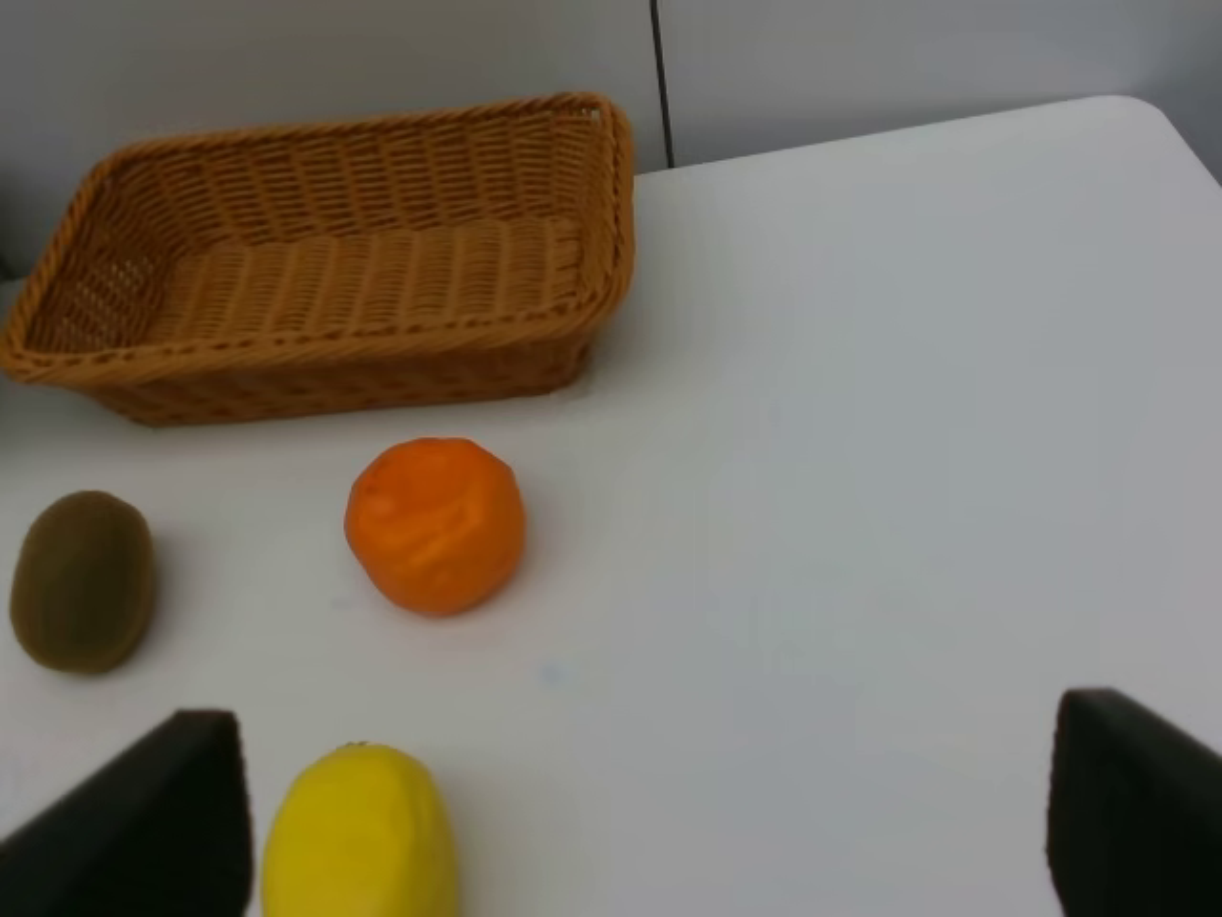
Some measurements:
Is it false or true that the lemon lies on the side of the kiwi opposite the right?
False.
Of right or left, which half of the picture lacks the lemon?
Right.
If you push the kiwi toward the centre of the photo, on which side of it are you, right or left?
Left.
